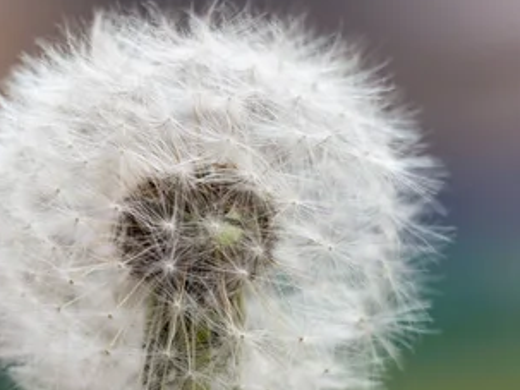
Input: Looking at the seed head center at (196, 232), how wide is it?
Output: 1.4 centimeters
Input: Give me the range from the camera to the seed head center at (196, 232).
Output: 12.1 centimeters
